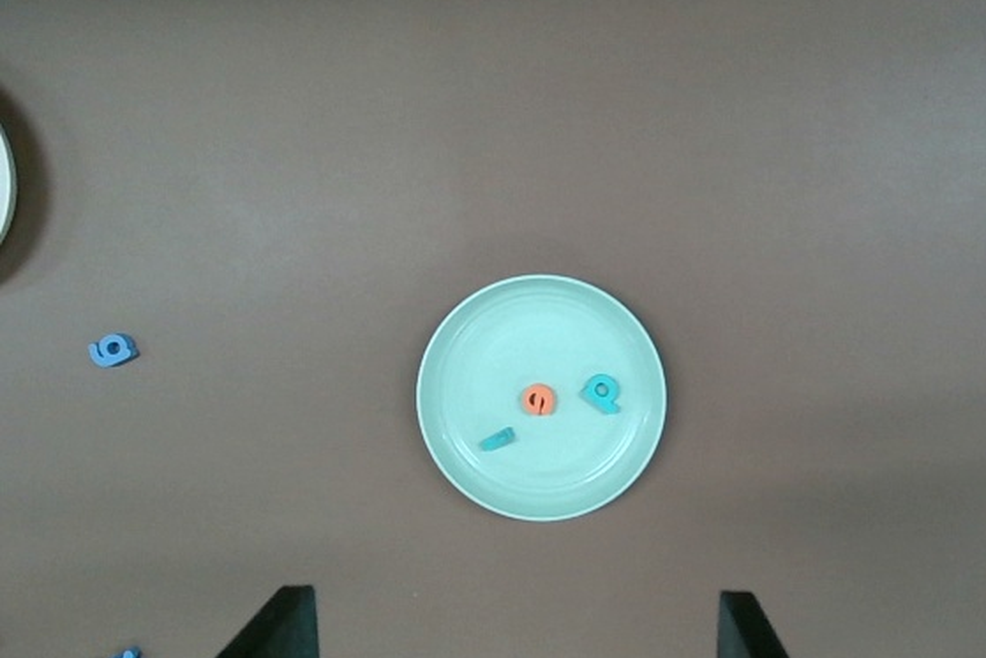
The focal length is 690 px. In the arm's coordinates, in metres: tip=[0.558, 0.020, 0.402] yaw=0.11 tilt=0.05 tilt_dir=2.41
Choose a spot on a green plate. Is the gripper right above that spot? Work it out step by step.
Green plate: at (531, 329)
Going straight down, the gripper lands at: (567, 391)
Gap right in the picture: about -0.029 m
Gap up in the picture: about 0.053 m
Picture right, in the arm's axes = (cos(yaw), sin(yaw)) = (cos(0.11), sin(0.11)) = (0.994, 0.110)
Picture up, in the arm's axes = (-sin(yaw), cos(yaw)) = (-0.110, 0.994)
Move = gap right * picture right + gap up * picture up = -0.029 * (0.994, 0.110) + 0.053 * (-0.110, 0.994) = (-0.035, 0.049) m
New position = tip + move = (0.558, 0.020) + (-0.035, 0.049) = (0.523, 0.069) m
Distance to move = sqrt((-0.035)^2 + 0.049^2) = 0.060 m
Lined up (within 0.02 m)? 0.060 >= 0.02, so no
